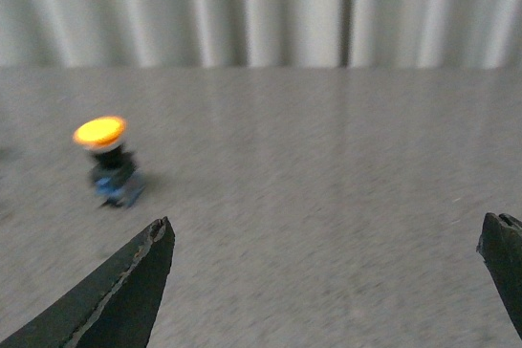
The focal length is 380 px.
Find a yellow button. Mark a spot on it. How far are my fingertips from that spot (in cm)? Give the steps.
Where the fingertips would meet: at (314, 227), depth ≈ 10.0 cm
Yellow button: at (99, 132), depth ≈ 32.2 cm
Ahead = object depth - fingertip depth = 32.2 - 10.0 = 22.2 cm
Right of the fingertips ≈ -16.5 cm
Down from the fingertips ≈ -3.1 cm
Straight-line distance = √(ahead² + right² + down²) = √(22.2² + (-16.5)² + (-3.1)²) = 27.8 cm
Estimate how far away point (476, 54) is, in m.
0.654
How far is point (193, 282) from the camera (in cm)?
28.1
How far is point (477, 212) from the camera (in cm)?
33.7
